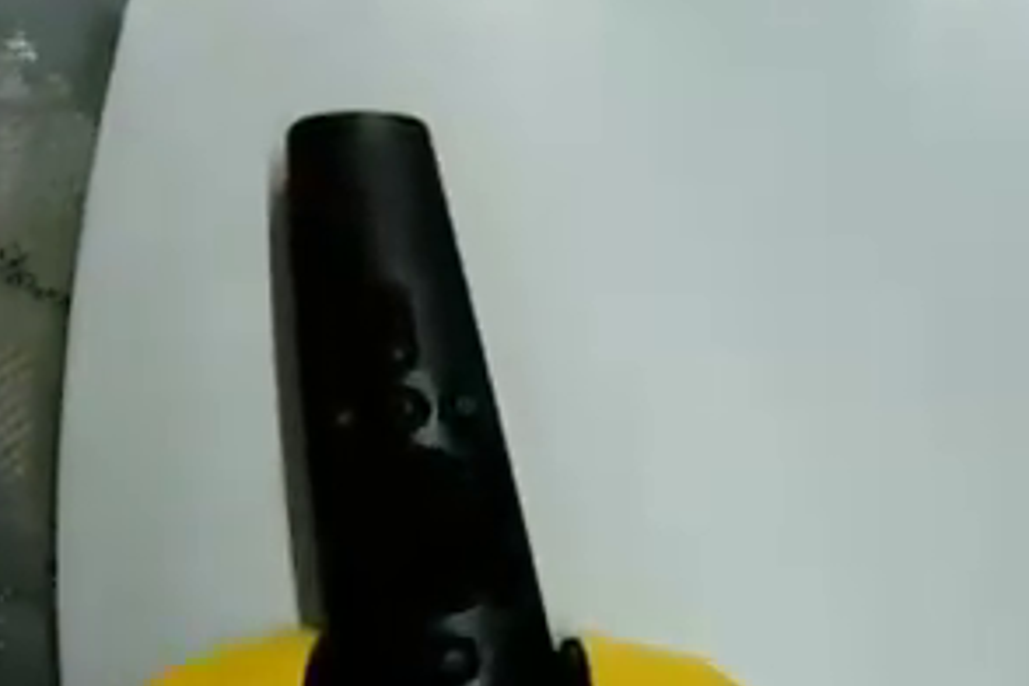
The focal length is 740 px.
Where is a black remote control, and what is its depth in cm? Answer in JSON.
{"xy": [442, 663], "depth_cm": 10.6}
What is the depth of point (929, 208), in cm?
19.0
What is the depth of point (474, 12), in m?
0.235
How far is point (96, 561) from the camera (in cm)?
12.9
